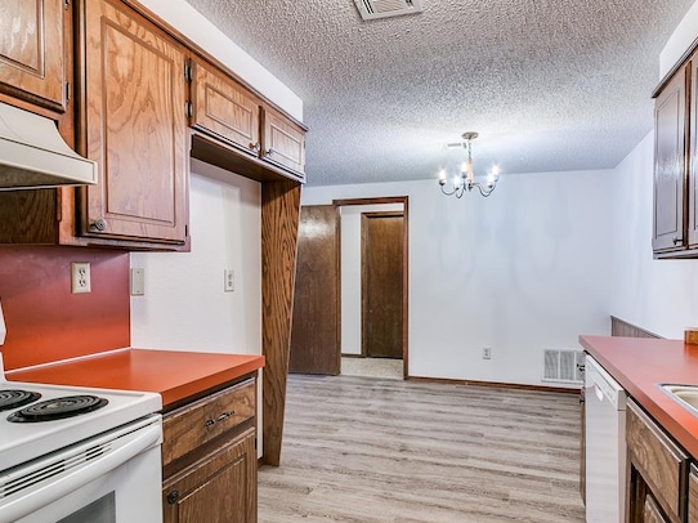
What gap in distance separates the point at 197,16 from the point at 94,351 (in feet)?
4.56

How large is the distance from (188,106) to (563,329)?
4131 millimetres

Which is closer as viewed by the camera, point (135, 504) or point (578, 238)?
point (135, 504)

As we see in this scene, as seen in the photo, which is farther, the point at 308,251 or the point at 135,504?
the point at 308,251

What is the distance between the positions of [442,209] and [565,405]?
7.54ft

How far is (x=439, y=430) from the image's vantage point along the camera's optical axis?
3462 millimetres

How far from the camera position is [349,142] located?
3.64 m

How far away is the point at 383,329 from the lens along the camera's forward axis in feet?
21.4

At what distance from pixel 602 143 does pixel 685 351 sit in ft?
7.18

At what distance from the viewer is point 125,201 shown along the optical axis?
59.9 inches

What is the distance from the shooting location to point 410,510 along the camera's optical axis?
2.33 m

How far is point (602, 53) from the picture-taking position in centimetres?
213

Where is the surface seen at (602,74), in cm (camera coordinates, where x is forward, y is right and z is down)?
(234, 133, -98)

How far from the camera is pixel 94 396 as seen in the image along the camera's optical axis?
1.24m

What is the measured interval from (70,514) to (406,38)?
2.04 metres

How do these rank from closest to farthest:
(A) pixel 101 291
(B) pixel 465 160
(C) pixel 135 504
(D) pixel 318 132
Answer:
(C) pixel 135 504 → (A) pixel 101 291 → (D) pixel 318 132 → (B) pixel 465 160

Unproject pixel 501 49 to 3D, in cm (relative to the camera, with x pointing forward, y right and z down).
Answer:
(212, 72, -99)

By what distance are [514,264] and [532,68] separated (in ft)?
8.87

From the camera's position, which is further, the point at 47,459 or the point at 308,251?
the point at 308,251

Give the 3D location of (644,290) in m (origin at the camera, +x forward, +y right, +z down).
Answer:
(3.32, 2.24, 0.22)

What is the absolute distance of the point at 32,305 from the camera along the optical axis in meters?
1.54

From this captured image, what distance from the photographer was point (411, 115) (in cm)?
300

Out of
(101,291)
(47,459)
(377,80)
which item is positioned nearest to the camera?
(47,459)
